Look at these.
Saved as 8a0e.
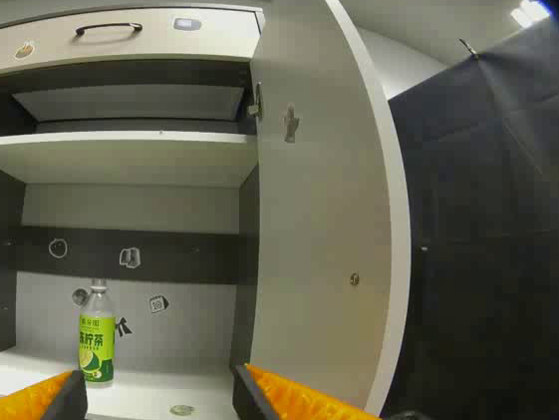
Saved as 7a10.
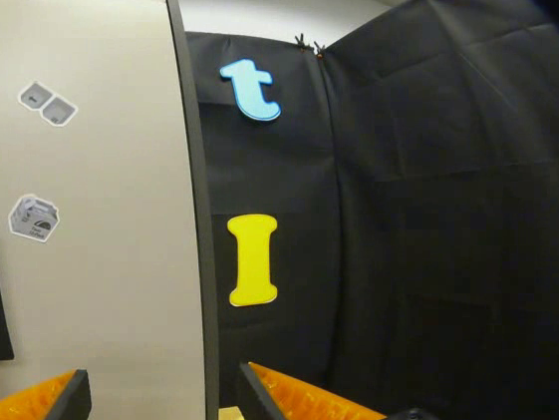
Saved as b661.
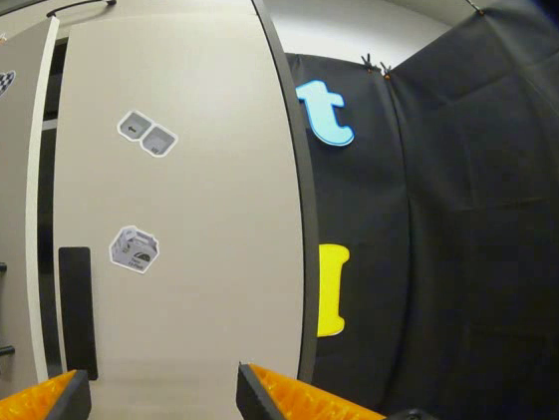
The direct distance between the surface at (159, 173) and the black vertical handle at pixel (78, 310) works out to 0.177m.
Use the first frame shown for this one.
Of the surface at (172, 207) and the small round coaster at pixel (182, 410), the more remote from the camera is the surface at (172, 207).
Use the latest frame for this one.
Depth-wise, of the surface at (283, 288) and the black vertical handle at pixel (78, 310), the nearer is the black vertical handle at pixel (78, 310).
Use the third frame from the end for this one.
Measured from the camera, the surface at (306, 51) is 0.263m away.
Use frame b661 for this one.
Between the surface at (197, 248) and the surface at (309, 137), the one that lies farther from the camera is the surface at (309, 137).
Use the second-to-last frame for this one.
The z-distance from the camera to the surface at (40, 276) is 0.253m.
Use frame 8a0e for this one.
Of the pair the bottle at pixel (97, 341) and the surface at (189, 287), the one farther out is the surface at (189, 287).
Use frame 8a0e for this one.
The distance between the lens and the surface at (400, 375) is 0.916m.
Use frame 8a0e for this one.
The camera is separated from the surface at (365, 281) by 0.183m.
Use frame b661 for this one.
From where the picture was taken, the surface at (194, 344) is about 0.284m away.
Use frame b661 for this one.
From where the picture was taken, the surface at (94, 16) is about 0.337m away.
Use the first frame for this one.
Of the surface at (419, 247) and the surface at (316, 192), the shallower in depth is the surface at (316, 192).
